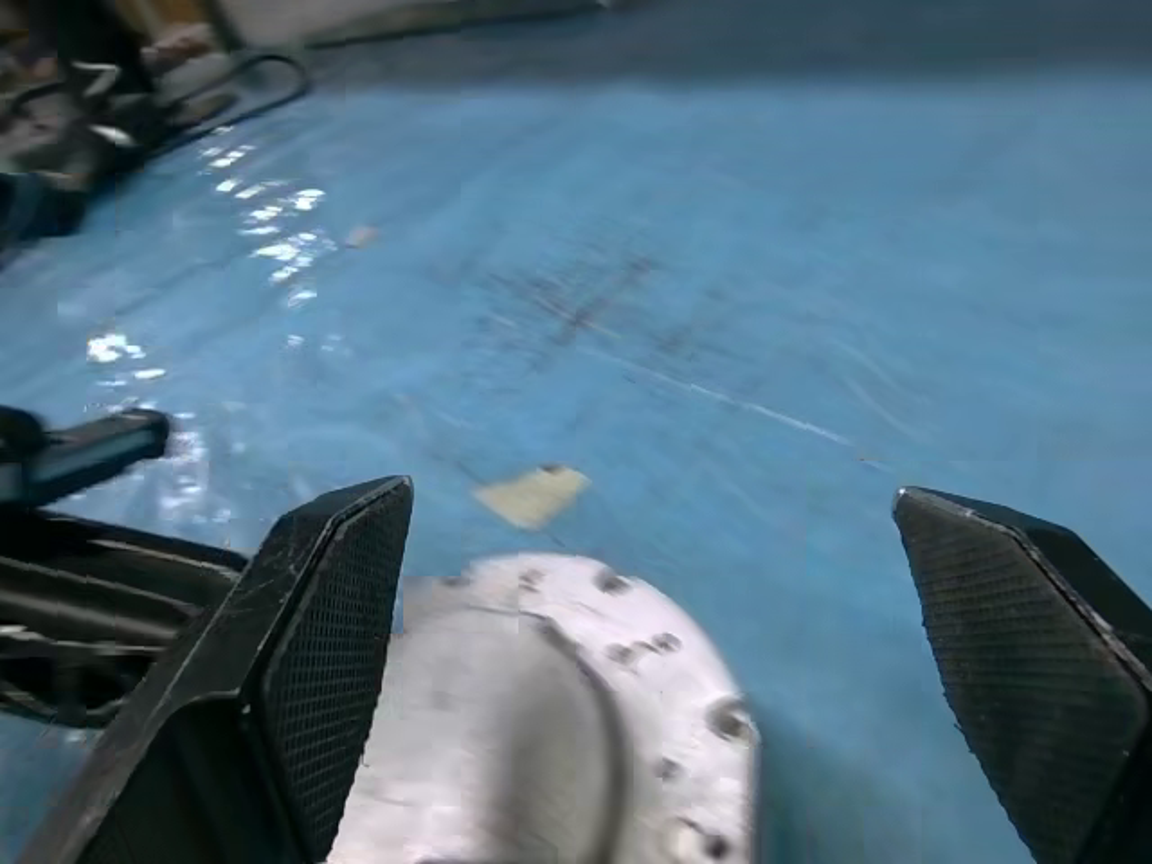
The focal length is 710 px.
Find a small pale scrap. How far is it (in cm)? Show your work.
Pixel: (533, 495)
Opposite edges: (493, 512), (589, 480)
Size in the image = √((589 - 493)² + (512 - 480)²) = 101 px
True size ≈ 3.0 cm
Depth = focal length × true size / size in the image = 710 × 3.0 / 101 = 21.1 cm
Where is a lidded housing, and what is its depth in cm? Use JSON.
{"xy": [558, 719], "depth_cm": 11.8}
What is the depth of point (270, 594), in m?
0.067
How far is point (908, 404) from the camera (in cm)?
18.9
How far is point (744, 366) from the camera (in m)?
0.220
